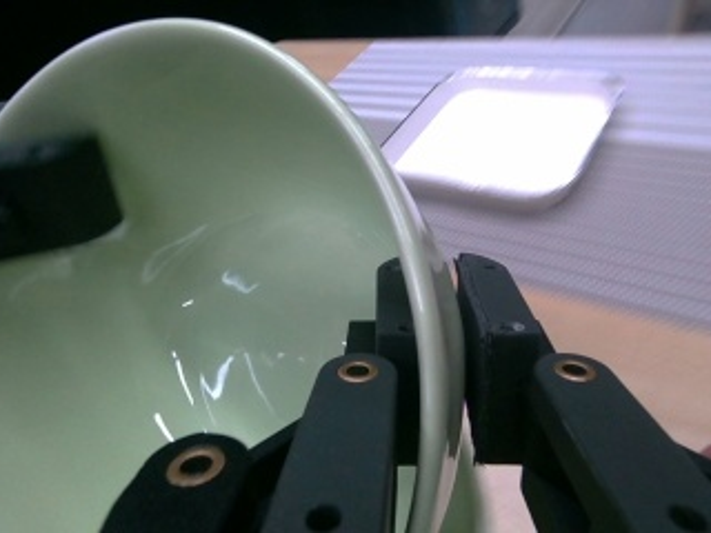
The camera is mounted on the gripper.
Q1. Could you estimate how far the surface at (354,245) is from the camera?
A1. 13.7 cm

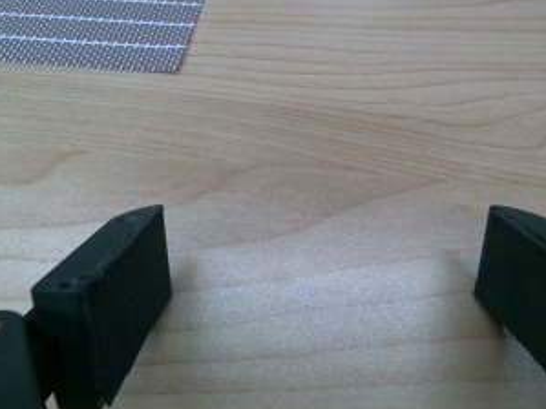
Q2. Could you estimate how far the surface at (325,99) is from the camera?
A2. 13.5 cm

